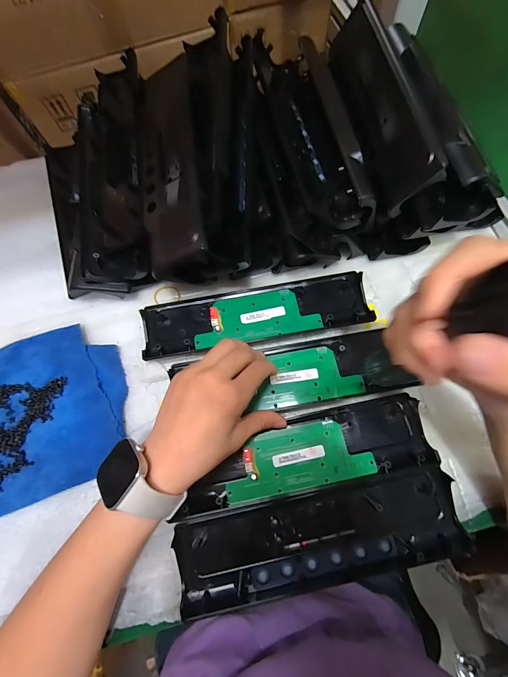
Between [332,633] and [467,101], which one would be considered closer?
[332,633]

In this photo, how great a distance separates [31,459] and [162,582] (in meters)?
0.173

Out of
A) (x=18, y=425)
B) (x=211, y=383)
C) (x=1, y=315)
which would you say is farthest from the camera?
(x=1, y=315)

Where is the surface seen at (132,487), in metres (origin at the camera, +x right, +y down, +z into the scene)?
(-0.084, 0.103, 0.212)

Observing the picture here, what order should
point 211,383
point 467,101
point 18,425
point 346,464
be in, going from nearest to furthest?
point 211,383, point 346,464, point 18,425, point 467,101

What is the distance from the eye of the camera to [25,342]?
34.5 cm

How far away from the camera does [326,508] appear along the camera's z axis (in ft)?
0.907

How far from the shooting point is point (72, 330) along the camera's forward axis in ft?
1.133

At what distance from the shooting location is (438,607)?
35.23 inches

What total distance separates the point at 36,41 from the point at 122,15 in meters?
0.193

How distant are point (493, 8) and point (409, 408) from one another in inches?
49.49

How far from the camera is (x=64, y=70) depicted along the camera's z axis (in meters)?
0.719

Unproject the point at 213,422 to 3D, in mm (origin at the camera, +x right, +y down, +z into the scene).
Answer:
(-30, 63, 230)

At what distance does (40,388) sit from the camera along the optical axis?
0.326 metres

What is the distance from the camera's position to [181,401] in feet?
0.803

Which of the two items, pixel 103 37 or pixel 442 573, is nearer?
pixel 103 37

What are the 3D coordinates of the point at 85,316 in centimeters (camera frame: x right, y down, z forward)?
(-19.8, -2.6, 36.0)

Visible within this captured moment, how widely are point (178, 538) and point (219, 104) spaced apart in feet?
1.326

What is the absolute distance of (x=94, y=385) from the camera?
0.324m

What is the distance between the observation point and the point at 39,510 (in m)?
0.291

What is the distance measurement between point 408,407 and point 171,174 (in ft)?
1.058

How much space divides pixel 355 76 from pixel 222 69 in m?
0.153

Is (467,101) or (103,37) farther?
(467,101)
